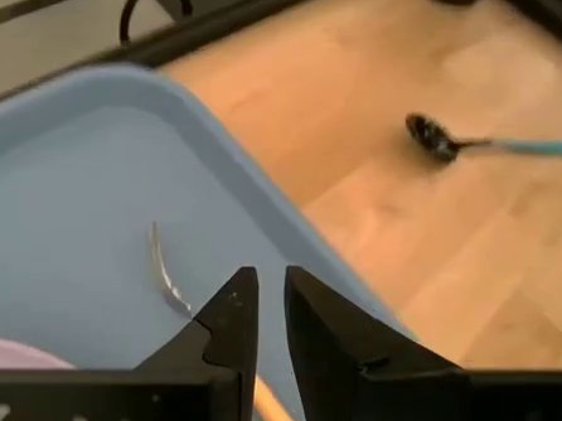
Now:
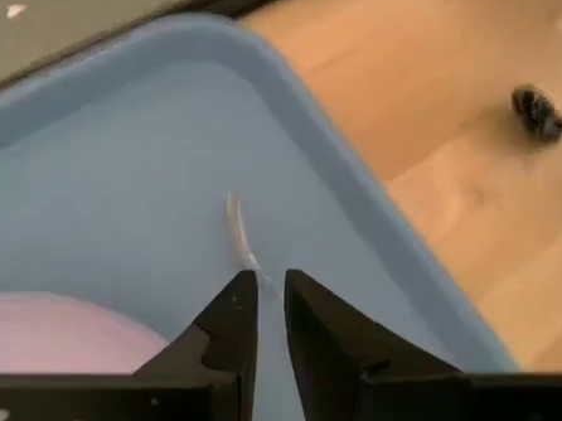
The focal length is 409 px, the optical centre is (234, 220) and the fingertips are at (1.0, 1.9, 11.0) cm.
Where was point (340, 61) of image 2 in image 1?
[251, 102]
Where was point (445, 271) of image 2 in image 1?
[364, 284]
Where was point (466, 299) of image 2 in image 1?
[389, 309]
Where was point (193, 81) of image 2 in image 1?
[115, 124]
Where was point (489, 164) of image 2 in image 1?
[396, 184]
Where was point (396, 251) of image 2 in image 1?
[315, 268]
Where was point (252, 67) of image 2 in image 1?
[169, 109]
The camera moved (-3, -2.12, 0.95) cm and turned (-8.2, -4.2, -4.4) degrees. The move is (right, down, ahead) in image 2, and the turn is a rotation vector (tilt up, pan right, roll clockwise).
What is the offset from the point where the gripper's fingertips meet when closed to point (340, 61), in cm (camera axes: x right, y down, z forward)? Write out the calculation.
Same point in image 1: (251, 102)
Lens distortion: small
With the camera's turn undone = (251, 102) rotated by (8.2, 4.2, 4.4) degrees = (295, 37)
Parallax in x = 295 - 340 = -45 px
Pixels from centre = 295 - 234 = 61 px
Depth = (focal length · move right - pixels from centre · move ahead) / parallax = (409 · (-3) - 61 · 0.95) / (-45) = (-1227 - 57.95) / (-45) = -1284.95 / (-45) = 28.6 cm
Right of the camera = (x - centre x) · depth / focal length = (340 - 234) · 28.6 / 409 = 7.4 cm
Down from the camera = (y - centre y) · depth / focal length = (61 - 220) · 28.6 / 409 = -11.1 cm
From the fingertips = (right, down, depth) - fingertips = (7.4, -11.1, 28.6) - (1.0, 1.9, 11.0) = (6.4, -13.0, 17.6) cm
Is that point where the fingertips would close? no
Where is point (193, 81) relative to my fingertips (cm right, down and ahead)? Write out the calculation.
Same point in image 1: (115, 124)
Lens distortion: small
With the camera's turn undone = (115, 124) rotated by (8.2, 4.2, 4.4) degrees = (152, 54)
Parallax in x = 152 - 193 = -41 px
Pixels from centre = 152 - 234 = -82 px
Depth = (focal length · move right - pixels from centre · move ahead) / parallax = (409 · (-3) - (-82) · 0.95) / (-41) = (-1227 - (-77.9)) / (-41) = -1149.1 / (-41) = 28.0 cm
Right of the camera = (x - centre x) · depth / focal length = (193 - 234) · 28.0 / 409 = -2.8 cm
Down from the camera = (y - centre y) · depth / focal length = (81 - 220) · 28.0 / 409 = -9.5 cm
From the fingertips = (right, down, depth) - fingertips = (-2.8, -9.5, 28.0) - (1.0, 1.9, 11.0) = (-3.8, -11.4, 17.0) cm
Is that point where the fingertips would close? no
